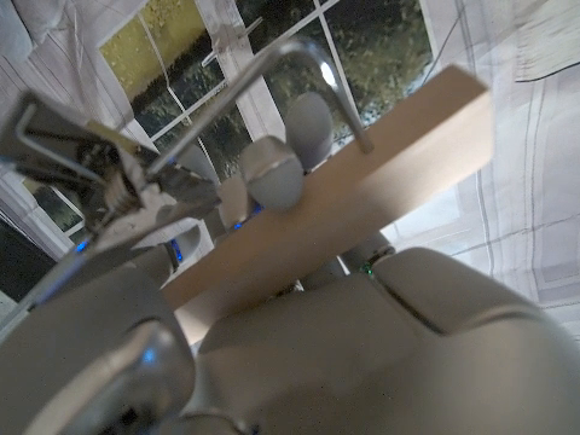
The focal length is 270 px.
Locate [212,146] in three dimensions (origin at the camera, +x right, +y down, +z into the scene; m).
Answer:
(-0.106, -0.088, 0.353)

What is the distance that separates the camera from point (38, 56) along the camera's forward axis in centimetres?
36.3

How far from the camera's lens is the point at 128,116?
365mm

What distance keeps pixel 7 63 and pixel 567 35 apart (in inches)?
26.62

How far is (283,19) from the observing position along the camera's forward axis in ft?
0.91

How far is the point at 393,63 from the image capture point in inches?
10.80

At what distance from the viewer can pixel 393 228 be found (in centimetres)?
40.2

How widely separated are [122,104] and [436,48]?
1.256ft

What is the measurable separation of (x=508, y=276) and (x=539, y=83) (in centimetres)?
26.8

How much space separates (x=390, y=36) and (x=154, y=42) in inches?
10.82

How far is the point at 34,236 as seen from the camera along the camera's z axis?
0.54 metres

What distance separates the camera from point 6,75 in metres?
0.38

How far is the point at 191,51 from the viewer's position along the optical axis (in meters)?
0.31

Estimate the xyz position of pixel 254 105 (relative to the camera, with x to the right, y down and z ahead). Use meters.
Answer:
(-0.043, -0.119, 0.313)

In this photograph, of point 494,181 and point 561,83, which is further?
point 494,181

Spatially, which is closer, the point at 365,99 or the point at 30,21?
the point at 365,99

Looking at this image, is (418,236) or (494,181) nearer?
(494,181)

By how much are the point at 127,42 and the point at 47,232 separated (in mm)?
452

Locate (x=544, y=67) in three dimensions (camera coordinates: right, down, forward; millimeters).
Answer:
(218, -120, 272)

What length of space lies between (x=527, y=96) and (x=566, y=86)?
0.03 m

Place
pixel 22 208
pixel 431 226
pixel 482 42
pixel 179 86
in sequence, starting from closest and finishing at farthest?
1. pixel 482 42
2. pixel 179 86
3. pixel 431 226
4. pixel 22 208

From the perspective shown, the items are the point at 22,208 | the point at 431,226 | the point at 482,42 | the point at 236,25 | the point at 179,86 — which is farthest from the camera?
the point at 22,208

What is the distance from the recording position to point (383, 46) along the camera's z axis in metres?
0.27
